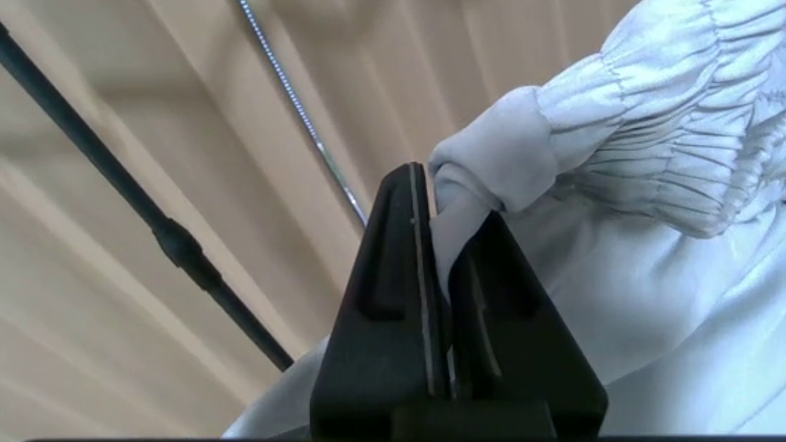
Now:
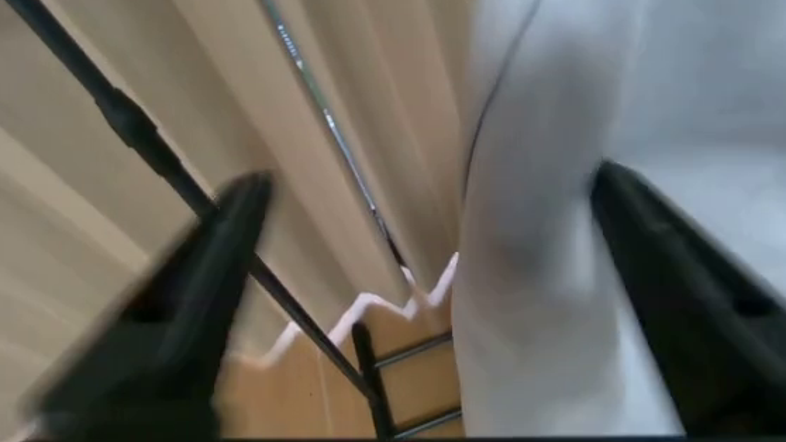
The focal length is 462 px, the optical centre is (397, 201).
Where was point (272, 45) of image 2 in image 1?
[310, 161]
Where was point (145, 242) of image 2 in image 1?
[192, 328]
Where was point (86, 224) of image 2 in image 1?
[141, 311]
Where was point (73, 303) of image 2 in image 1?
[125, 380]
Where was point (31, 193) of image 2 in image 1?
[98, 283]
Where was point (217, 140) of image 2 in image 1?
[259, 239]
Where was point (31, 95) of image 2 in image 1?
[106, 204]
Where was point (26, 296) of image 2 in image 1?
[84, 372]
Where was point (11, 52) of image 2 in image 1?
[94, 172]
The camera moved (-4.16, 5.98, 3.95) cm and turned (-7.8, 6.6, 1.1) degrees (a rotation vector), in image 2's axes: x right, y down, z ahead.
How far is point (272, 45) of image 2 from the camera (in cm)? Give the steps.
Match in image 1: (310, 161)
Lens distortion: small
With the camera's turn undone = (310, 161) rotated by (7.8, -6.6, -1.1) degrees = (249, 97)
Disparity in y = 97 - 45 = 52 px
Pixels from centre = 97 - 201 = -104 px
Depth = (focal length * move down - pixels from centre * move ahead) / disparity = (462 * 5.98 - (-104) * 3.95) / 52 = (2762.76 - (-410.8)) / 52 = 3173.56 / 52 = 61.0 cm
